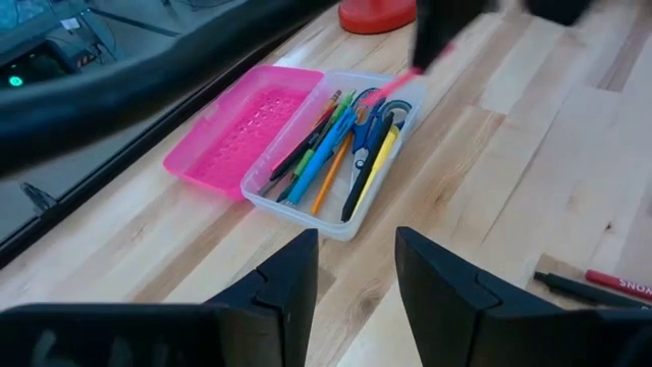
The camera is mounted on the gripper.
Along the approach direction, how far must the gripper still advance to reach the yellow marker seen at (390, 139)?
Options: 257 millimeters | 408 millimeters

257 millimeters

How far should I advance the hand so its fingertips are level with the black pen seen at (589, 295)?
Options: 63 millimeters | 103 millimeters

103 millimeters

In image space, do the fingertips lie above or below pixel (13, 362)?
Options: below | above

above

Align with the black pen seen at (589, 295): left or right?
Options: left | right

right

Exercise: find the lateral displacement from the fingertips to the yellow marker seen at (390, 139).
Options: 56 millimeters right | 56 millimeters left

56 millimeters right

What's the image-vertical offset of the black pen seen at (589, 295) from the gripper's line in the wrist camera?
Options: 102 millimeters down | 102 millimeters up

102 millimeters down

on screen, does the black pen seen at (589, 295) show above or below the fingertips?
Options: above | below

below

